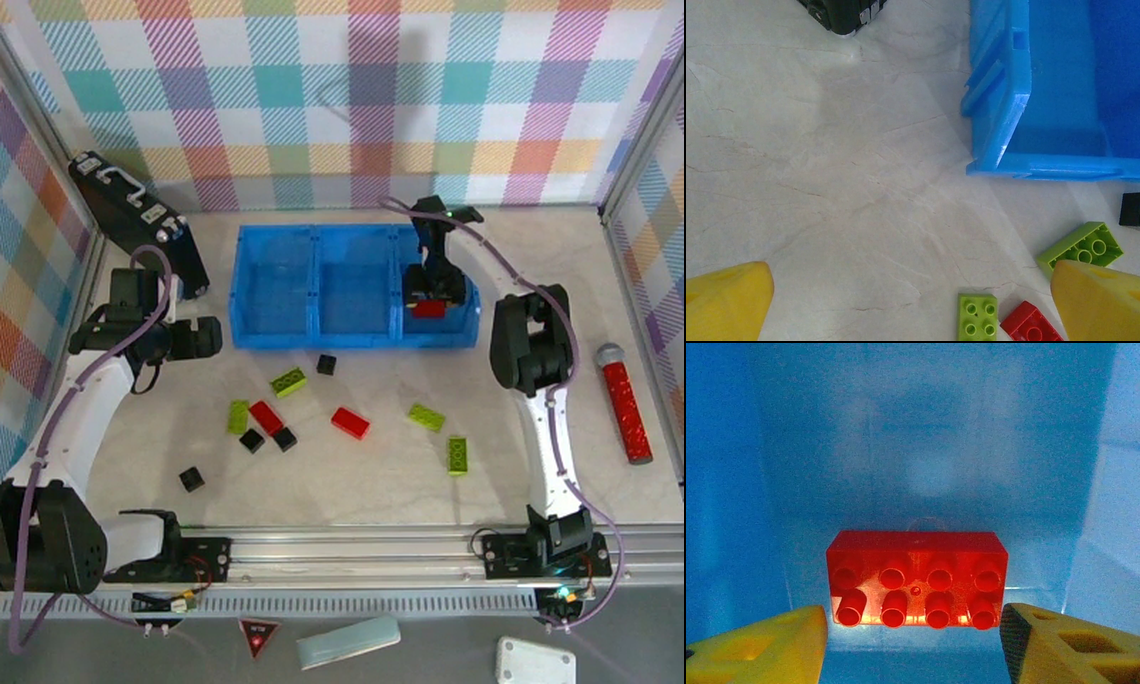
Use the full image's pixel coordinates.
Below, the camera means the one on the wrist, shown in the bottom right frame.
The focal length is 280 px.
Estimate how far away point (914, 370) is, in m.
0.097
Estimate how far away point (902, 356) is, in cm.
9.5
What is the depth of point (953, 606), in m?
0.105
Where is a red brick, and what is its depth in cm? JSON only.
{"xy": [917, 579], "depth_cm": 10.2}
